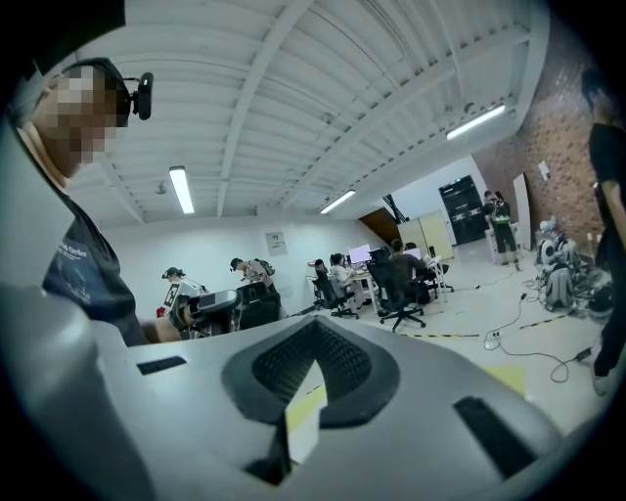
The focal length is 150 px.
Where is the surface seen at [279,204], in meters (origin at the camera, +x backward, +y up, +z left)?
(-3.900, 1.131, 0.942)

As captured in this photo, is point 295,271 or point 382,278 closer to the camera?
point 382,278

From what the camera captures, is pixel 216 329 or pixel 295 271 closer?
pixel 216 329

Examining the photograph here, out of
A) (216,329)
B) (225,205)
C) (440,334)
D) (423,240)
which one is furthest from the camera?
(423,240)

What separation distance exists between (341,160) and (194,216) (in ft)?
11.349

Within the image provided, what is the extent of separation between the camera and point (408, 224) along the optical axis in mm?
5190

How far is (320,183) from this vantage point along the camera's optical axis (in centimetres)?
334.3

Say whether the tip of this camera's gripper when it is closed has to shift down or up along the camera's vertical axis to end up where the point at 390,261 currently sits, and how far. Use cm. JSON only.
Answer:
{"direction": "down", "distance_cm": 13.4}

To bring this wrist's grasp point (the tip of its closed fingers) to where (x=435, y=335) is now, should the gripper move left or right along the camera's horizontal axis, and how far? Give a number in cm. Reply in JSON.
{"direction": "right", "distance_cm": 141.2}

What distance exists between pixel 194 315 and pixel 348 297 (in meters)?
2.634

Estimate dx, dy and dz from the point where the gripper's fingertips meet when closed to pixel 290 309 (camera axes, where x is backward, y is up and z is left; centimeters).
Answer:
(-336.5, -151.4, 55.7)

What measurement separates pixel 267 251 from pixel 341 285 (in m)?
1.919

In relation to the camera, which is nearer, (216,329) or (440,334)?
(216,329)

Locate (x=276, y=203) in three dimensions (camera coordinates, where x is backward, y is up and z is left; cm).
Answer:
(-381.6, 116.4, 100.4)

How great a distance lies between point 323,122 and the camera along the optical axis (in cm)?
167.0

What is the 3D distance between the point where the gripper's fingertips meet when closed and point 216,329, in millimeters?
234

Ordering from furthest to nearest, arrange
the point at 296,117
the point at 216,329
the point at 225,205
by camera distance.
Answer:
the point at 225,205
the point at 296,117
the point at 216,329

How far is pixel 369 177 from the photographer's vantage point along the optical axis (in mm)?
3380

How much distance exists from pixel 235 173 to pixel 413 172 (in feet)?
12.692

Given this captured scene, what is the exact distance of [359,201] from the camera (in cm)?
428.9

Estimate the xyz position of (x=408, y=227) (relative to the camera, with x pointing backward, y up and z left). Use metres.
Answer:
(-5.197, 0.740, -3.699)

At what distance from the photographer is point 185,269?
8.232 ft

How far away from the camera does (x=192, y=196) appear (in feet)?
7.686

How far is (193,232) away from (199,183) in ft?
4.089

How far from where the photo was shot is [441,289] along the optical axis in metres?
2.267

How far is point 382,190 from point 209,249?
456.8 cm

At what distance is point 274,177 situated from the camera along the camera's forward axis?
2685mm
